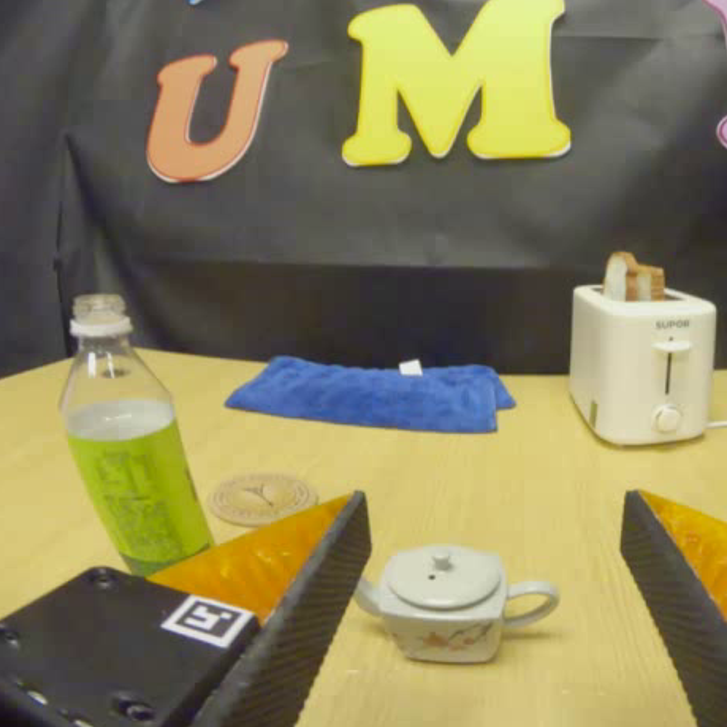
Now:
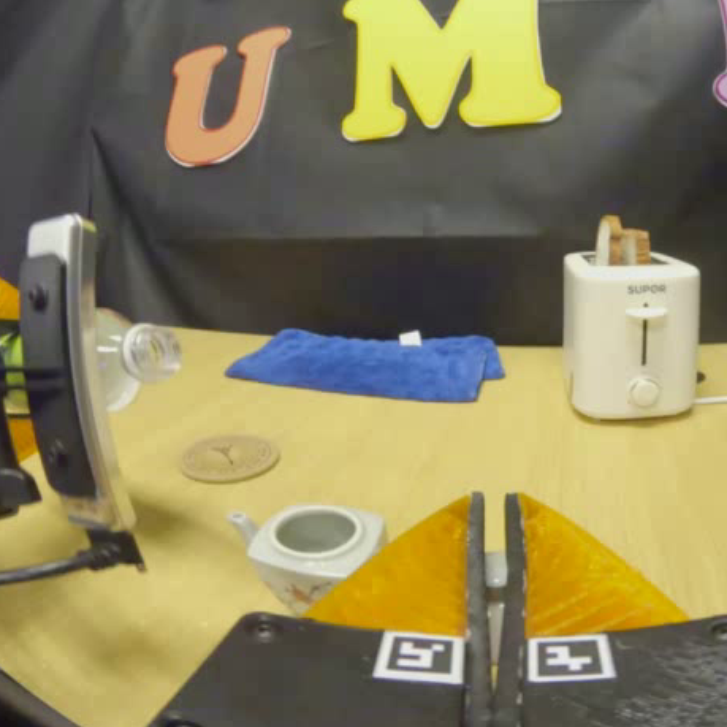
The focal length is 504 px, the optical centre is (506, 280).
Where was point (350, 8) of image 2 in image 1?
[356, 27]
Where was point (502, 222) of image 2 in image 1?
[508, 254]
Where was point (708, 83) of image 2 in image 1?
[712, 125]
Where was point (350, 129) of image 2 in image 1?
[352, 152]
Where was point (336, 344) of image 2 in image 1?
[338, 373]
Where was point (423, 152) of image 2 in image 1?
[427, 180]
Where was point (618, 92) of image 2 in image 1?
[625, 130]
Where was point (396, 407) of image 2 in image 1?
[418, 439]
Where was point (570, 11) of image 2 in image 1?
[582, 47]
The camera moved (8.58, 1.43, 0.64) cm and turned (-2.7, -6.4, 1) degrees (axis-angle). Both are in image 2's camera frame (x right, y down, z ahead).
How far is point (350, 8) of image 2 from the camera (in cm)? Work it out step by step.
Match in image 1: (356, 27)
Lens distortion: too large to triangulate
Depth ≈ 73.1 cm
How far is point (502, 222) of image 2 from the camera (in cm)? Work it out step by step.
Match in image 1: (508, 254)
Lens distortion: too large to triangulate
Depth ≈ 69.2 cm
